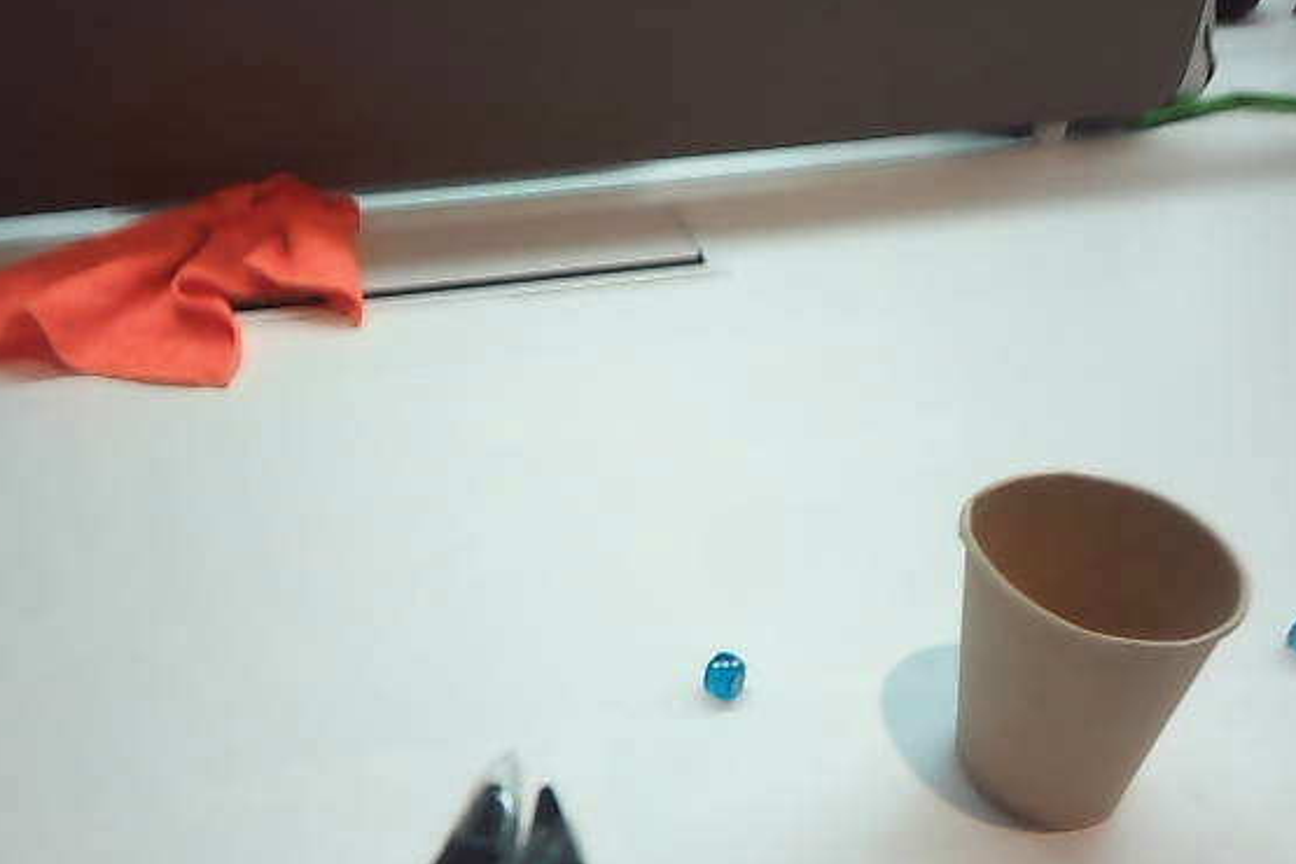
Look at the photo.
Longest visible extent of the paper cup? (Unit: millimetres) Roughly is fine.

108 mm

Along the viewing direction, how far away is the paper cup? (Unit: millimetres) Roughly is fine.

278 mm

